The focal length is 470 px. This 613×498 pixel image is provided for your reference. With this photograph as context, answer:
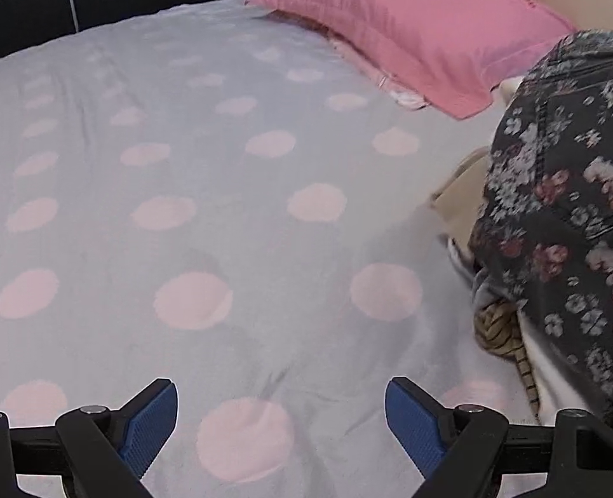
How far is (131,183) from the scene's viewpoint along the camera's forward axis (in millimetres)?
547

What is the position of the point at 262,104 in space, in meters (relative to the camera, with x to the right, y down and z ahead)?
(-0.066, -0.222, 0.704)

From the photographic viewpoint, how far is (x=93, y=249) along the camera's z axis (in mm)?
455

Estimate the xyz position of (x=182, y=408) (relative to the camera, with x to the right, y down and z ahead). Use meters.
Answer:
(-0.090, 0.116, 0.325)

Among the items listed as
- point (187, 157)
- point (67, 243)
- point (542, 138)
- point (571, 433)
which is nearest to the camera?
point (571, 433)

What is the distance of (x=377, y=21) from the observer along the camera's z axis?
0.801 metres

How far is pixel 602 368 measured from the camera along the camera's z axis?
246 millimetres

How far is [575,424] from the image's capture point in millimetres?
84

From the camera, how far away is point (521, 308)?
313 mm

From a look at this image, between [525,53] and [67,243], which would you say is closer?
[67,243]

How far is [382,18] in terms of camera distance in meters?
0.793

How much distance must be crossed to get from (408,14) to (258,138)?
395mm

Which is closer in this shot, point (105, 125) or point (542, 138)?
point (542, 138)

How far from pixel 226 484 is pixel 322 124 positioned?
0.501 m

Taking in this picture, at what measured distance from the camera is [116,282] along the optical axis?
0.421 meters

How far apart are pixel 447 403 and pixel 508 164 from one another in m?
0.186

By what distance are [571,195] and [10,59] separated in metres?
1.351

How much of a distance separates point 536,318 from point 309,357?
174 millimetres

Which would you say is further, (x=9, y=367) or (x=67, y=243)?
(x=67, y=243)

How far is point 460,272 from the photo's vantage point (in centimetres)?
43.3

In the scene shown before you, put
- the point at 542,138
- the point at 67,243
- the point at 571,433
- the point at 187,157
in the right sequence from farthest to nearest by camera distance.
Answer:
1. the point at 187,157
2. the point at 67,243
3. the point at 542,138
4. the point at 571,433

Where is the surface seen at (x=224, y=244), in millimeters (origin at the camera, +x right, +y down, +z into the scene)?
(-80, -4, 461)

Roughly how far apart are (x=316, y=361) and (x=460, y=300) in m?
0.145
